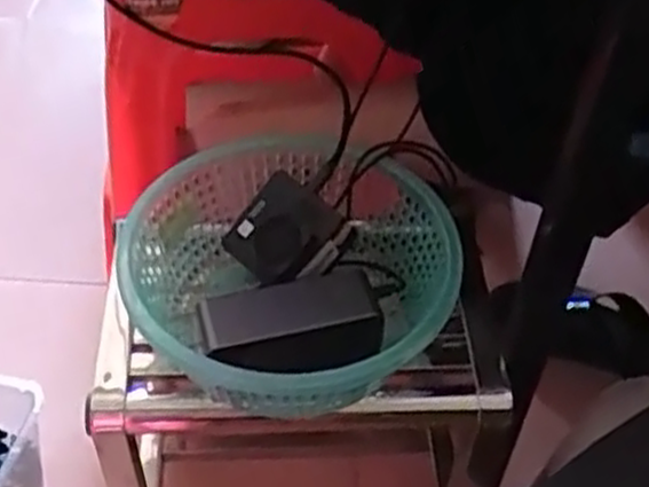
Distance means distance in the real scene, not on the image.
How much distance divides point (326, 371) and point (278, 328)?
7.9 centimetres

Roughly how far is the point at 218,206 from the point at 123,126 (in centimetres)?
32.8

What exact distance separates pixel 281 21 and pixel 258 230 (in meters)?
0.28

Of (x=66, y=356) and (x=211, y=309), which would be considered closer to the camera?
(x=211, y=309)

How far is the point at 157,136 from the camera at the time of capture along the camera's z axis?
994 mm

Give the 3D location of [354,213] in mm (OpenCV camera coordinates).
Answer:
(25, -25, 723)

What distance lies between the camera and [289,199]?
68.7cm

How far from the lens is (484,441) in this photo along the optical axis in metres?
0.68

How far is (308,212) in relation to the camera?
67.7 centimetres

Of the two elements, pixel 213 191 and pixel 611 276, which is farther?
pixel 611 276

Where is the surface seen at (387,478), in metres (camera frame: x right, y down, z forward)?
(0.064, 0.240, 0.896)

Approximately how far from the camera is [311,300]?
0.64m

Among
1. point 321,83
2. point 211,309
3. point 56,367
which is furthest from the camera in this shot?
point 56,367

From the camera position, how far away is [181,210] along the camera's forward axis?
693 mm

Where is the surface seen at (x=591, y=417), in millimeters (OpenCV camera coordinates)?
(208, 136, 686)

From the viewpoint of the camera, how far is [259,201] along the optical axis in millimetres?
687

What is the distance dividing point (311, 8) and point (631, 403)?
0.47m

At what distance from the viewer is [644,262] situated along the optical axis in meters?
1.16

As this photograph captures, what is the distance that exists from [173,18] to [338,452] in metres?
0.46

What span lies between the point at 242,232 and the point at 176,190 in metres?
0.06

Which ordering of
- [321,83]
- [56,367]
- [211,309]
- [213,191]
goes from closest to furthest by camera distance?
[211,309] < [213,191] < [321,83] < [56,367]

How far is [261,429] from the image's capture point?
846mm

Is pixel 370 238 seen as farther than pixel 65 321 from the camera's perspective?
No
